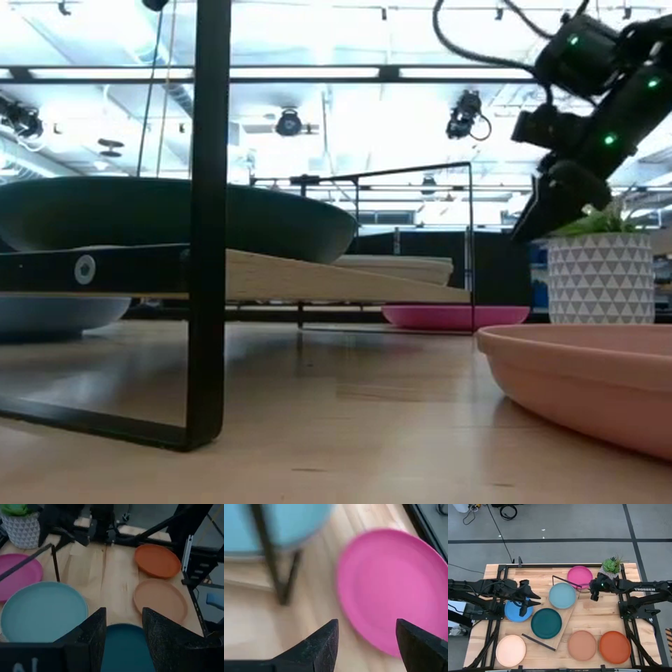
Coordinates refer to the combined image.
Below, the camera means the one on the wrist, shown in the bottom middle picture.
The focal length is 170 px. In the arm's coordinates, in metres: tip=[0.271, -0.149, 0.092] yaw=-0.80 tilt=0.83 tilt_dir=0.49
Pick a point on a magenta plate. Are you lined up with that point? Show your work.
Magenta plate: at (400, 590)
Spot straight below the gripper: (337, 646)
Error right in the picture ≈ 0.096 m
Error up in the picture ≈ 0.088 m
Picture right, in the arm's axes = (cos(yaw), sin(yaw)) = (cos(-0.80), sin(-0.80)) = (0.697, -0.717)
Picture up, in the arm's axes = (-sin(yaw), cos(yaw)) = (0.717, 0.697)
Move = error right × picture right + error up × picture up = 0.096 × (0.697, -0.717) + 0.088 × (0.717, 0.697) = (0.130, -0.007) m
New position = tip + move = (0.271, -0.149) + (0.130, -0.007) = (0.401, -0.156) m
Length of the move = √(0.130² + (-0.007)²) = 0.130 m
Lined up (within 0.02 m)? 0.130 ≥ 0.02, so no
